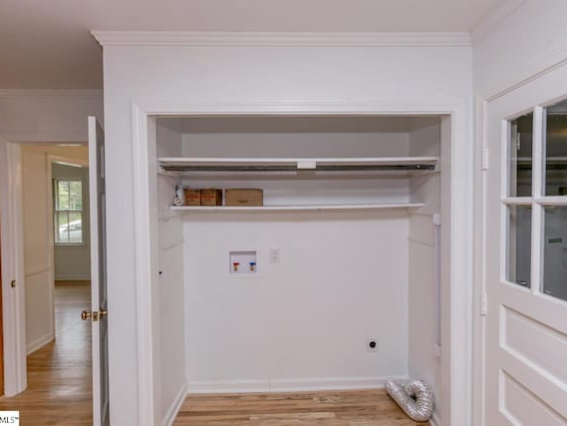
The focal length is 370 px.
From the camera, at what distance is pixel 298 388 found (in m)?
3.04

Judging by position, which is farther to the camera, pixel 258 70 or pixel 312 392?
pixel 312 392

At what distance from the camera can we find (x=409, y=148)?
297 cm

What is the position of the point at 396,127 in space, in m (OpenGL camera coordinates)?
(0.91, 0.69, -2.98)

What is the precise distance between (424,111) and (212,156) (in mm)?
1643

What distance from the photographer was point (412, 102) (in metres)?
2.06

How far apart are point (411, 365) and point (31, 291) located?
402 centimetres

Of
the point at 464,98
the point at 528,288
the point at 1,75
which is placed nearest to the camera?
the point at 528,288

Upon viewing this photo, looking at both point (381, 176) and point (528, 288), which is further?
point (381, 176)

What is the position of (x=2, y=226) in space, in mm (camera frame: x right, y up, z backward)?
(-2307, -114, -3123)

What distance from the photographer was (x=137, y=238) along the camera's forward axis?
208cm

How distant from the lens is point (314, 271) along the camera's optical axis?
303cm

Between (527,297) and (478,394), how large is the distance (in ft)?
2.45

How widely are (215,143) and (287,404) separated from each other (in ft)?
6.89

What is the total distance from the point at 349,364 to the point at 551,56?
2517 mm

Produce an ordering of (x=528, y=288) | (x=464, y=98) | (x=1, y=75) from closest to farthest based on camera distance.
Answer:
1. (x=528, y=288)
2. (x=464, y=98)
3. (x=1, y=75)

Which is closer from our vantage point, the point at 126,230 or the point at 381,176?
the point at 126,230

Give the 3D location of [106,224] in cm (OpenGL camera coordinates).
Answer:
(-99, -7, -211)

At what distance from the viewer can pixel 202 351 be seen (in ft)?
10.0

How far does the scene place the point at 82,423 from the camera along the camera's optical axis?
8.91 ft

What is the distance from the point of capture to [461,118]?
2.05m

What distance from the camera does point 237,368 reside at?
120 inches

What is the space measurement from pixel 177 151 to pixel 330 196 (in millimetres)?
1239
